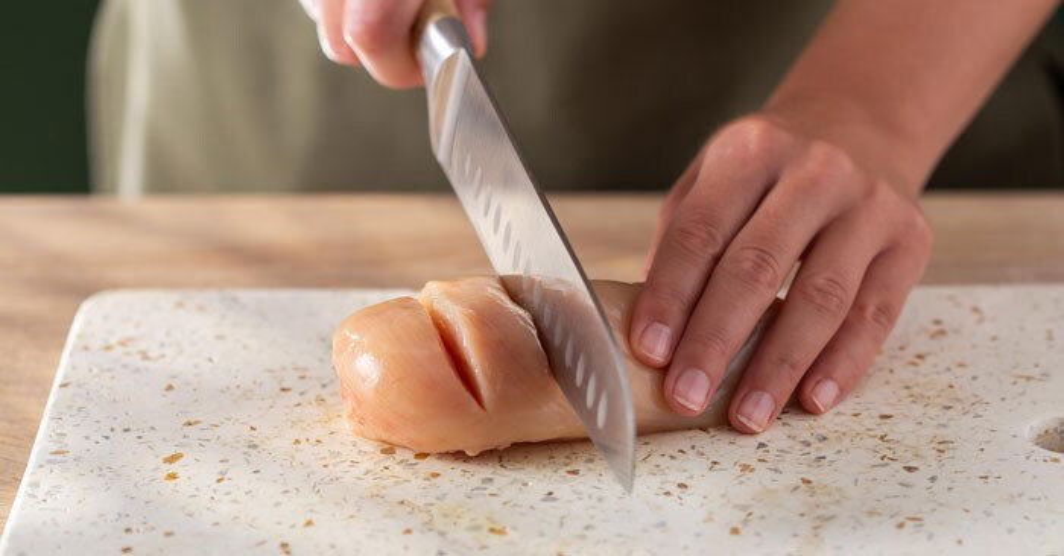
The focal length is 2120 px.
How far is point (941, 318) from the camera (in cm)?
82.5
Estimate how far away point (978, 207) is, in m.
0.978
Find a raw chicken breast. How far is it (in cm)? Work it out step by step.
Location: (479, 372)
Edges: (333, 363), (731, 385)
Size in the image = √((731 - 333)² + (385 - 363)²) = 399 px
Real size ≈ 13.5 cm
Distance = focal length × real size / size in the image = 2120 × 13.5 / 399 = 71.7 cm
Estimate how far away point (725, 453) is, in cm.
72.2
